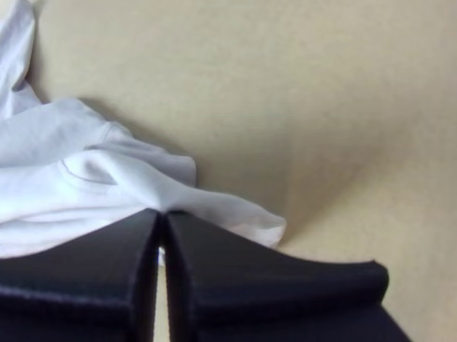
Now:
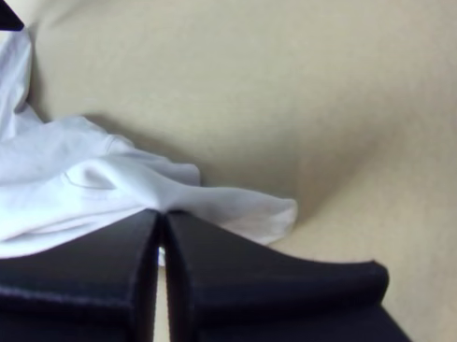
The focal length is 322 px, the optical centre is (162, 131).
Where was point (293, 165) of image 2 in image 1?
[298, 157]
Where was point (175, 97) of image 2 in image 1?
[180, 80]
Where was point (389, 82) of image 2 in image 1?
[397, 81]
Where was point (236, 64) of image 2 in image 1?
[245, 51]
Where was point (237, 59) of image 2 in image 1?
[246, 46]
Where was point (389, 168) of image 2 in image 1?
[393, 167]
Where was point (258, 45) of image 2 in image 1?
[268, 33]
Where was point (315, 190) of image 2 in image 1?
[318, 183]
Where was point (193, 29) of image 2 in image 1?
[203, 13]
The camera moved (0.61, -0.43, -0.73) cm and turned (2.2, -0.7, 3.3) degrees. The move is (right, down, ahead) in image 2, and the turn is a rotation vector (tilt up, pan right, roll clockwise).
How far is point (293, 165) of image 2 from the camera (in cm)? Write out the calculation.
Same point in image 1: (298, 157)
Lens distortion: too large to triangulate
Depth by eye ≈ 24.9 cm
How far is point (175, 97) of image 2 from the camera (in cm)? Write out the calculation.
Same point in image 1: (180, 80)
Lens distortion: small
Without the rotation = (180, 80) rotated by (-2.2, 0.7, -3.3) degrees = (181, 92)
Shift in x = 181 - 175 = 6 px, too small to triangulate
Depth by eye ≈ 30.3 cm
